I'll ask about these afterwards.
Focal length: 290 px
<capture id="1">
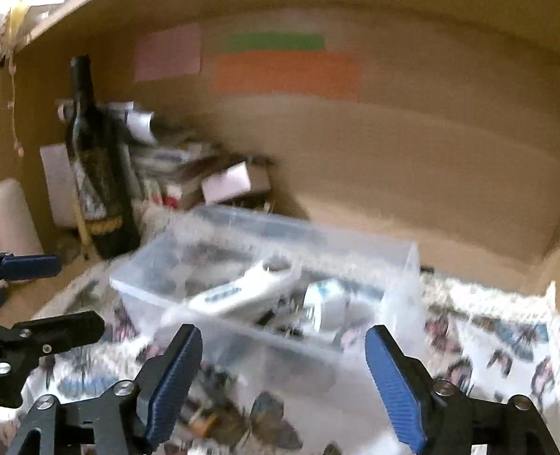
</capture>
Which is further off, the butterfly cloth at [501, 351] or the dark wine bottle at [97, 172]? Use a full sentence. From the camera's viewpoint, the farther of the butterfly cloth at [501, 351] and the dark wine bottle at [97, 172] is the dark wine bottle.
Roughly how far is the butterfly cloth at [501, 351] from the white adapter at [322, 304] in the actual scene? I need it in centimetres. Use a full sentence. As the crow flies, the butterfly cloth at [501, 351] to the white adapter at [322, 304] is 22 cm.
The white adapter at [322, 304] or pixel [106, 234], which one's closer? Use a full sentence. Pixel [106, 234] and the white adapter at [322, 304] differ in depth, and the closer of them is the white adapter at [322, 304].
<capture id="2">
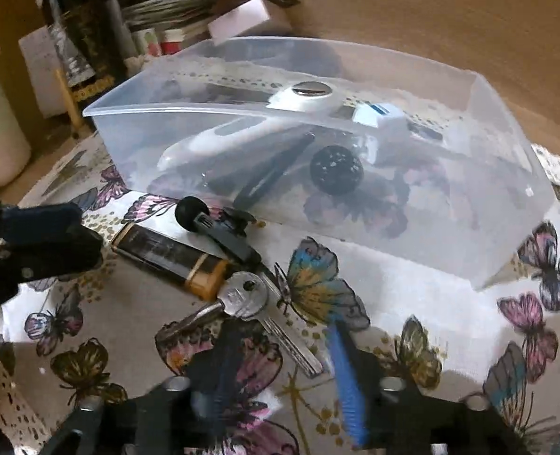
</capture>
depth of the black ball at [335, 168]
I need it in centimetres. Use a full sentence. Seen from the camera, the black ball at [335, 168] lies at a depth of 12 cm.
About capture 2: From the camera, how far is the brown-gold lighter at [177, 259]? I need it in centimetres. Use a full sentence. The distance between the lens and the brown-gold lighter at [177, 259] is 15 cm.
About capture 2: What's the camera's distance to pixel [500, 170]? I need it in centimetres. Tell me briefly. The distance between the lens and pixel [500, 170] is 9 cm.
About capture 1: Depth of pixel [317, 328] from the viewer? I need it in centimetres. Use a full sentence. From where the picture was taken, pixel [317, 328] is about 27 cm away.
